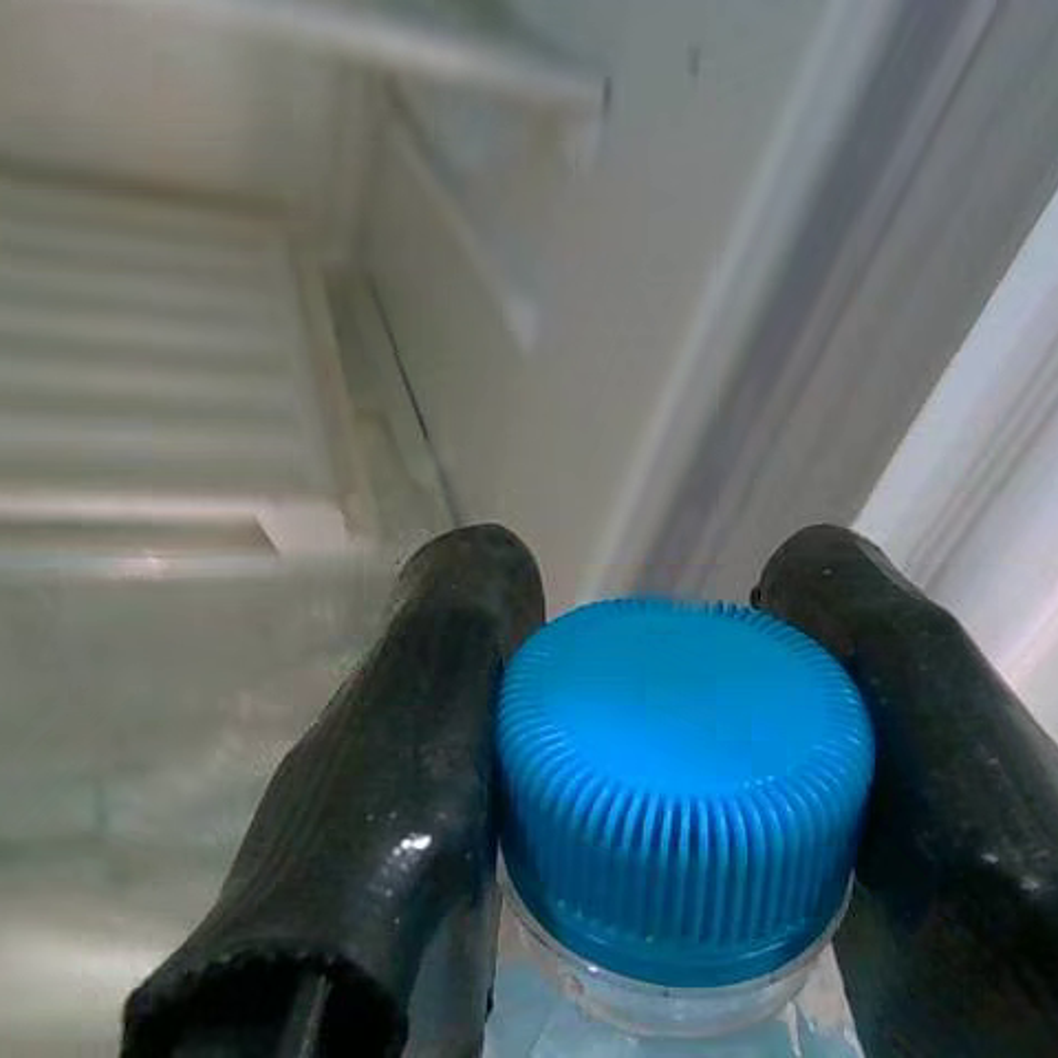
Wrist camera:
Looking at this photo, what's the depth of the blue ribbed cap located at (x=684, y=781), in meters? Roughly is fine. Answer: Somewhere near 0.06 meters.
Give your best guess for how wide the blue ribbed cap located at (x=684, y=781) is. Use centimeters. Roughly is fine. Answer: roughly 3 centimeters
